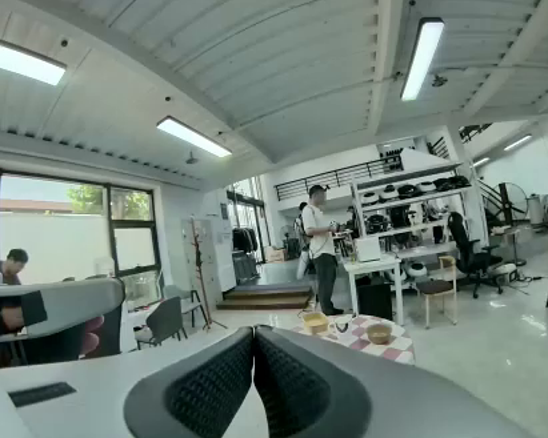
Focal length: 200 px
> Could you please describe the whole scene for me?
This is a bright, white-walled workshop or office with a high ribbed ceiling and long light fixtures. A person in a light top and dark trousers stands near a white table and shelves filled with items, while another person sits by the windows on the left. Dark gripper fingers reach in from the bottom, in front of a round table holding a few containers.
> Using depth, how far is point (104, 220) from point (215, 290) in m?
2.37m
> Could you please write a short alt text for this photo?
Wide-angle view from a gripper camera of a bright workshop with people, shelves, tables and chairs.
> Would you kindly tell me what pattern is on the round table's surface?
It has a checked pattern of pinkish-red and pale squares.
> How much is the distance from point (130, 132) to the standing person near (323, 248) in m?
2.88m
> How far does the camera sit from point (130, 132) in m?
2.06m
